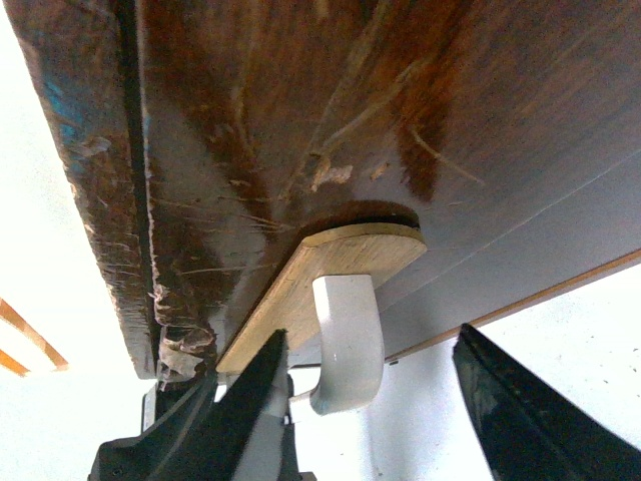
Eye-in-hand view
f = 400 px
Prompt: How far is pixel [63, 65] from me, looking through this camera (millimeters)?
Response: It's roughly 46 millimeters from the lens.

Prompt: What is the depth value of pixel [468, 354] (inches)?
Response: Depth: 3.7 inches.

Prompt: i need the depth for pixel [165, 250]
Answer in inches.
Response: Pixel [165, 250] sits about 3.1 inches away.

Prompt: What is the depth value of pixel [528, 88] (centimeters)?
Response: Around 5.1 centimeters.

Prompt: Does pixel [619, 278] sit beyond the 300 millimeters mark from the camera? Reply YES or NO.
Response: NO

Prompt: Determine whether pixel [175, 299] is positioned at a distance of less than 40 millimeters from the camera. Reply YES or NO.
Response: NO

